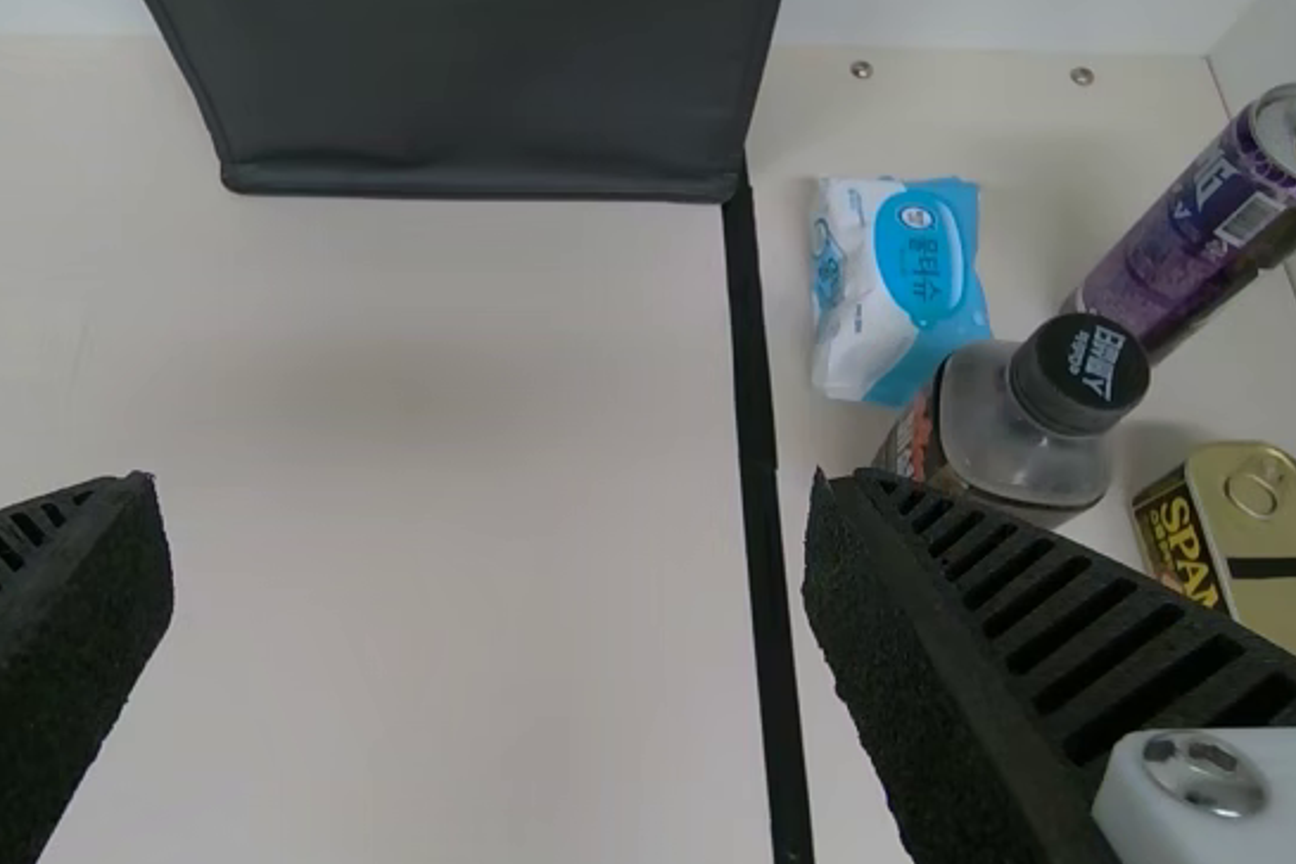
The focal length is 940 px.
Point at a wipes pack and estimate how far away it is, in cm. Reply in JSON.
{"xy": [898, 297], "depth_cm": 45.6}
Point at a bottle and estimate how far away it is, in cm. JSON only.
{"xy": [1009, 426], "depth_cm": 33.5}
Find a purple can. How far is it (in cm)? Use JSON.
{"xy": [1235, 214], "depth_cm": 39.5}
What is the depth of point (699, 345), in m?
0.505
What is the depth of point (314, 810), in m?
0.403
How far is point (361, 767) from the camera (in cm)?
41.1
